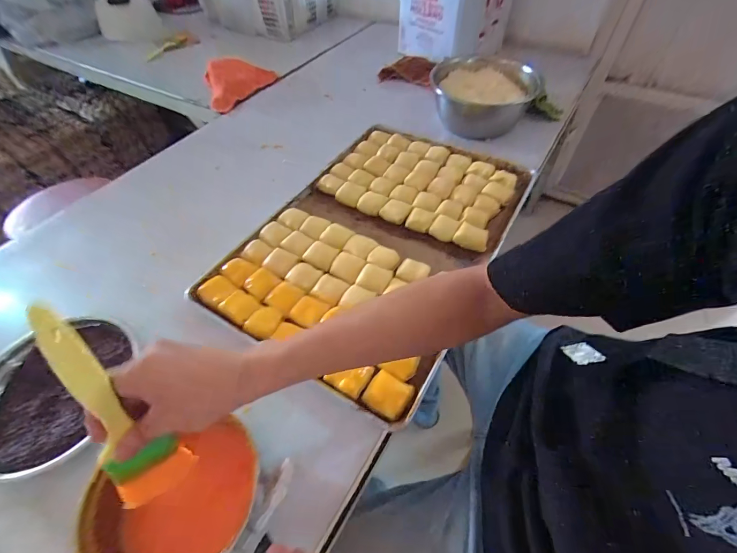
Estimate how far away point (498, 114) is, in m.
0.77
